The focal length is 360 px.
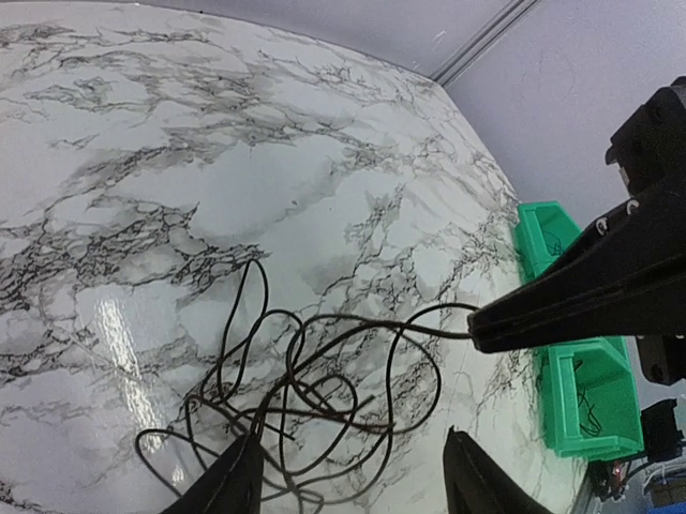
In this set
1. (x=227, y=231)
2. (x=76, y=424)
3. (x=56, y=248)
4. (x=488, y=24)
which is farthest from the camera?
(x=488, y=24)

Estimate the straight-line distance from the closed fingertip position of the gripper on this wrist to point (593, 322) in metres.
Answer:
0.073

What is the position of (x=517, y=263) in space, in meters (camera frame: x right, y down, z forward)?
(0.235, -0.001, 0.472)

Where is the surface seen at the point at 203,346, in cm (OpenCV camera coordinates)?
(-7.9, 4.4, 18.1)

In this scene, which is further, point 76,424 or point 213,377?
point 213,377

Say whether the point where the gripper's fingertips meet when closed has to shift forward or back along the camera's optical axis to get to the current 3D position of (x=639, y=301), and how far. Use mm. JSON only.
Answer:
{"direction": "back", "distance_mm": 25}

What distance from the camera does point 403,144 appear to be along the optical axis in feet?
1.409

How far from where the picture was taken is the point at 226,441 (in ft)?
0.537

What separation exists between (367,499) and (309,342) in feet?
0.351

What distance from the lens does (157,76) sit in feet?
0.806

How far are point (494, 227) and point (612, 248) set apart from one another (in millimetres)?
430

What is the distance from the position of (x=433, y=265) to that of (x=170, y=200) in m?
0.239

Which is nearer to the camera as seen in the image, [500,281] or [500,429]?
[500,429]

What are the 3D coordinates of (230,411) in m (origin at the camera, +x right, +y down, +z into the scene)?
(-0.062, 0.077, 0.173)

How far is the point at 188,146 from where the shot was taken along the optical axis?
0.235m

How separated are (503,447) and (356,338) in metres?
0.182

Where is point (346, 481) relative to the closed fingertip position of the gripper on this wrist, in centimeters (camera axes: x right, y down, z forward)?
(-0.3, 7.6, 9.6)

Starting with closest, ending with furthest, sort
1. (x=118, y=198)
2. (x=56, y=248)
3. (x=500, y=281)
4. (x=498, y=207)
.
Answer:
(x=56, y=248)
(x=118, y=198)
(x=500, y=281)
(x=498, y=207)

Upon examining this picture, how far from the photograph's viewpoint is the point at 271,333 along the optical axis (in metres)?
0.210

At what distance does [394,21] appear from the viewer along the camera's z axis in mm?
518

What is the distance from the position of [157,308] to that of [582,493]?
513mm

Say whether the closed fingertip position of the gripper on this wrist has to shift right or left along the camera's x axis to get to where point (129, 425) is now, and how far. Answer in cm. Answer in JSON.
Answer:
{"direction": "left", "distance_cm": 10.6}

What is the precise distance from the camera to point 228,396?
0.578 ft

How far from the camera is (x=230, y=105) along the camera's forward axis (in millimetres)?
281

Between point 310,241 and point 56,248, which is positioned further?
point 310,241

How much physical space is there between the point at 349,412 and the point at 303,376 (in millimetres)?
38

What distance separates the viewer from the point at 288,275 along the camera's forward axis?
238mm
